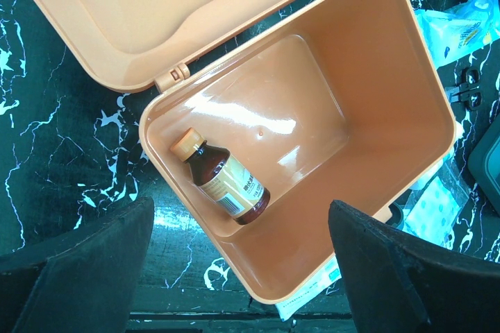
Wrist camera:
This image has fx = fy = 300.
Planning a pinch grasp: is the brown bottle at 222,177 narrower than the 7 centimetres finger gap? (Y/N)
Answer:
Y
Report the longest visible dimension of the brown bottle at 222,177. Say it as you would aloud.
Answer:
ten centimetres
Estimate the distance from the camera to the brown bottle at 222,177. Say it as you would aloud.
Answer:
twenty-six centimetres
